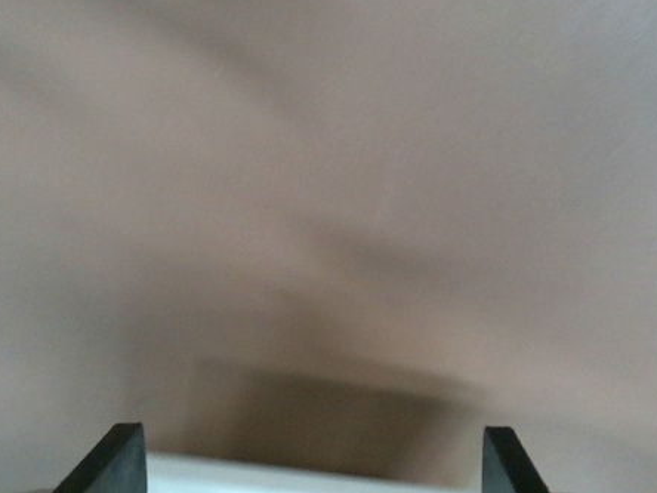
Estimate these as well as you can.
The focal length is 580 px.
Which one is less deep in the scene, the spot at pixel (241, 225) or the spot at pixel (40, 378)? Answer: The spot at pixel (241, 225) is closer.
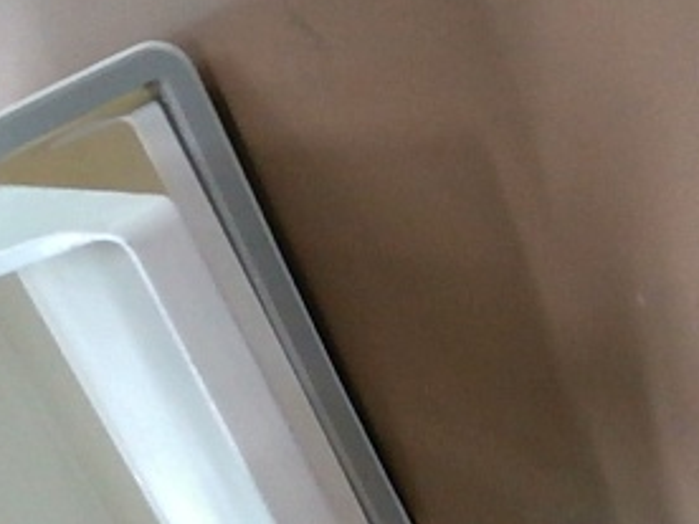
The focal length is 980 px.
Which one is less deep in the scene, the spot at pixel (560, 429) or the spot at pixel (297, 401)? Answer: The spot at pixel (560, 429) is closer.
